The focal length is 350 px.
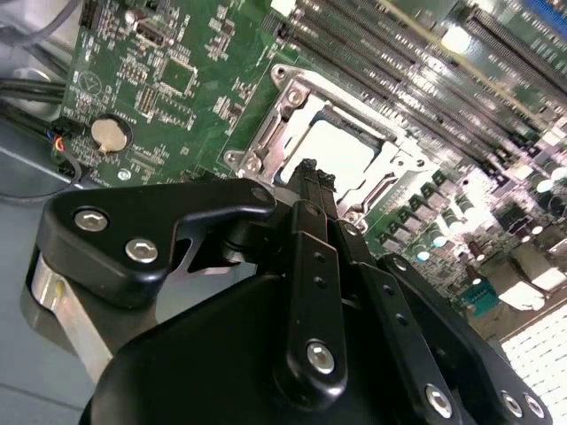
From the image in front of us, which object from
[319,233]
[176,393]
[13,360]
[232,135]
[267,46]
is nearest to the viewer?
[176,393]

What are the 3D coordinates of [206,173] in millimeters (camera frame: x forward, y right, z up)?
(214, -46, 22)

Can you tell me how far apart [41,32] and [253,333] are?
210mm

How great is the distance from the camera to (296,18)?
0.16 meters

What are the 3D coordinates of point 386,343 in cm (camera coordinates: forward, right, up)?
(7.4, 2.2, -2.8)

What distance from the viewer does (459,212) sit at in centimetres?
21.7

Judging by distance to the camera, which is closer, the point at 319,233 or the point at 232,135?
the point at 319,233

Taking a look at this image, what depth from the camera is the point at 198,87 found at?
185 millimetres

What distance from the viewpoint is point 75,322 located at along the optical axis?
0.07m

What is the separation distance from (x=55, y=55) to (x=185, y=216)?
0.17 metres

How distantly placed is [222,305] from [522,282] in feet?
0.69

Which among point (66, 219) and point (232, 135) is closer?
point (66, 219)

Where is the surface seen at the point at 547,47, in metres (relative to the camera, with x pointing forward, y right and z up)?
(0.165, 0.126, 0.078)

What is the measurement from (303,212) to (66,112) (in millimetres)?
163

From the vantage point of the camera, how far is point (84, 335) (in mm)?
67

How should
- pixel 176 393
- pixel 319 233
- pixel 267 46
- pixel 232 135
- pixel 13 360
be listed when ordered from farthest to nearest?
pixel 232 135, pixel 267 46, pixel 13 360, pixel 319 233, pixel 176 393

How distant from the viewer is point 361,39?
0.542 ft

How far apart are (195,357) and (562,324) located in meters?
0.27

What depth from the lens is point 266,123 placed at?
190mm

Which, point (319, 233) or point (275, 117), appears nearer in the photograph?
point (319, 233)

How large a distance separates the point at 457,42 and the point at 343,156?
2.99 inches

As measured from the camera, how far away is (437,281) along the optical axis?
0.25 meters

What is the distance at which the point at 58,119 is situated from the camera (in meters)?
0.19
